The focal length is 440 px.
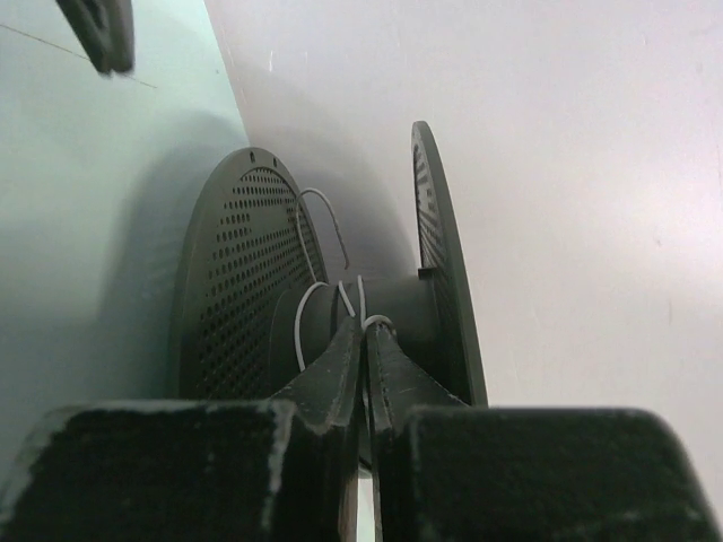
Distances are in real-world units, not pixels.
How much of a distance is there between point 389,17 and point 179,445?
27.6 cm

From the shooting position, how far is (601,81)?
0.258m

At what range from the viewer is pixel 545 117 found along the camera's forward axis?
26.5 cm

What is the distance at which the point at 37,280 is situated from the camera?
0.335 ft

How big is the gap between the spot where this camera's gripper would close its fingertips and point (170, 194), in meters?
0.093

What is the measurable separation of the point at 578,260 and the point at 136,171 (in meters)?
0.257

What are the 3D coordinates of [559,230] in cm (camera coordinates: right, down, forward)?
(12.4, -2.8, 28.2)

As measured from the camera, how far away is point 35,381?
0.095 m

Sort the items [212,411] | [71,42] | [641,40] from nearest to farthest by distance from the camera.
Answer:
[212,411]
[71,42]
[641,40]

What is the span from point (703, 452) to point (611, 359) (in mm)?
105

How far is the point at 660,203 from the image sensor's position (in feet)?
0.901

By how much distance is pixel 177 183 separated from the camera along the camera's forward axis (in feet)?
0.597

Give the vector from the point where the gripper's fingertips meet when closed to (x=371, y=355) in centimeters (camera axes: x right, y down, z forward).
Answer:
(0.2, 0.2, -4.4)

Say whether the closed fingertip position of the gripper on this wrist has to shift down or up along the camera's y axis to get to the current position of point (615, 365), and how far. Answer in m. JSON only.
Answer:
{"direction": "down", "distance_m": 0.046}

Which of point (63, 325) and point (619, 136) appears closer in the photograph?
point (63, 325)

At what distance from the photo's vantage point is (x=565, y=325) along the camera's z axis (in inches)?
11.75

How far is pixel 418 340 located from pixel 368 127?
16.6 cm

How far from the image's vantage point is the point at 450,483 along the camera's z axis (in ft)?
0.099

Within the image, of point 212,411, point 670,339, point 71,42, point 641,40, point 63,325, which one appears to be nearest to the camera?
point 212,411

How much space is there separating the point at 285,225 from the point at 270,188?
2.0cm

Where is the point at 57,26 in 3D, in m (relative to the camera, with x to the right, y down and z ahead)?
(-0.094, -0.075, 0.132)

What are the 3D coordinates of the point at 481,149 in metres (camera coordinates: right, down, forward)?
(0.071, -0.077, 0.271)

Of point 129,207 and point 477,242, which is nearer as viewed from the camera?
point 129,207

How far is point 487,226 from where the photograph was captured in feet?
0.929

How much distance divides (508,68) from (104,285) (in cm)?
24.2

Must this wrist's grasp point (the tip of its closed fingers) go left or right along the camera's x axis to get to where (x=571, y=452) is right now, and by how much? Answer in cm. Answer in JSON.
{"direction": "right", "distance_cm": 1.6}

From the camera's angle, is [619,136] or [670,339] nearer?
[619,136]
